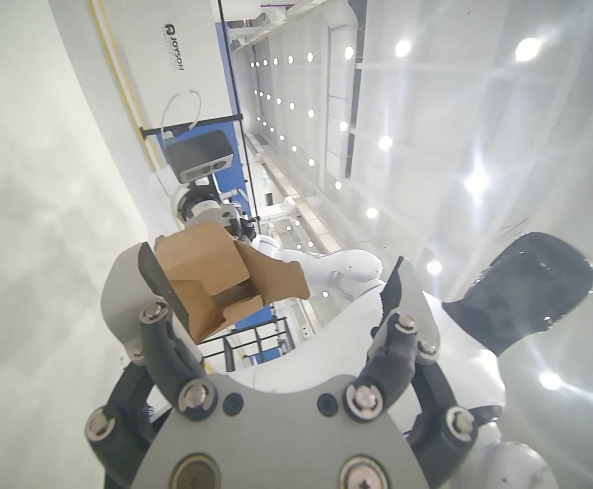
> Checking: how far is pixel (77, 34) from my camera right now (metres)? Answer in a sentence.
That's 1.402 m.
> Checking: how far is pixel (161, 354) from my camera right now (metres)? Answer in a sentence.
That's 0.067 m.
> Checking: how far is pixel (264, 183) from my camera right now (metres)? Answer in a sentence.
That's 7.394 m.
